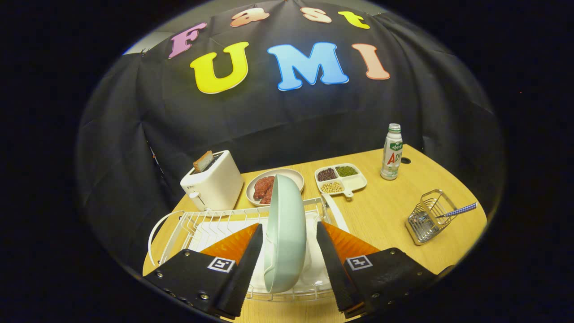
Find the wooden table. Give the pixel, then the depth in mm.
x=381, y=211, 309 mm
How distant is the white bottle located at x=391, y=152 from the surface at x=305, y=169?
335 mm
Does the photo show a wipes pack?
no
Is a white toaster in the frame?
yes
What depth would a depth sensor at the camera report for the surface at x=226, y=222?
363 mm
